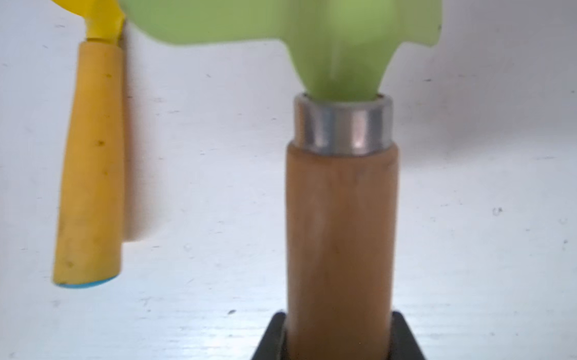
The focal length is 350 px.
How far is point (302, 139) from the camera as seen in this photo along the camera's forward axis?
2.45 inches

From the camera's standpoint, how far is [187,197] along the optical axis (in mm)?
181

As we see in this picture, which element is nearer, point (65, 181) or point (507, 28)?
point (507, 28)

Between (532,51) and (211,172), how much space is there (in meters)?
0.155

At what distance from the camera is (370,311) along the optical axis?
70 mm

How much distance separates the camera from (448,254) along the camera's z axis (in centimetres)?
15.7

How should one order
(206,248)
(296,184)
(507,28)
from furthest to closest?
(206,248)
(507,28)
(296,184)

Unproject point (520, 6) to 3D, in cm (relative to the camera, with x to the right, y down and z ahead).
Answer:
(10.0, -7.0, 13.1)

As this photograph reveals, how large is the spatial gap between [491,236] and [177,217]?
5.90 inches

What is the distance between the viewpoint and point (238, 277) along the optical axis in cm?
18.3

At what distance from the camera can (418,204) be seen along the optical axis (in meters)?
0.156

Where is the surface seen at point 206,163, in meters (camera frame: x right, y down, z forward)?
(-0.039, -0.009, 0.175)

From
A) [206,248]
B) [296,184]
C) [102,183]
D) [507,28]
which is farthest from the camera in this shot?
[206,248]

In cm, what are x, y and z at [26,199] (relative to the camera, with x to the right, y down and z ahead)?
(-13.5, 0.7, 20.1)

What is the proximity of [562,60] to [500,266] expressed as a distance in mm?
90

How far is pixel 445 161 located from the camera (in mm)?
150

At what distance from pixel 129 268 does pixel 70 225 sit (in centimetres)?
4.3

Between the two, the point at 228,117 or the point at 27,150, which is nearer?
the point at 228,117

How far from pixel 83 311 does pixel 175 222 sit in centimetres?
7.1

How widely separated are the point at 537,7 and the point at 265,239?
0.517 ft

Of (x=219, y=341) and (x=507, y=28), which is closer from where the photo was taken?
(x=507, y=28)

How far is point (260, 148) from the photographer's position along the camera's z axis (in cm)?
16.7

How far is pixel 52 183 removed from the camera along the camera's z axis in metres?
0.196
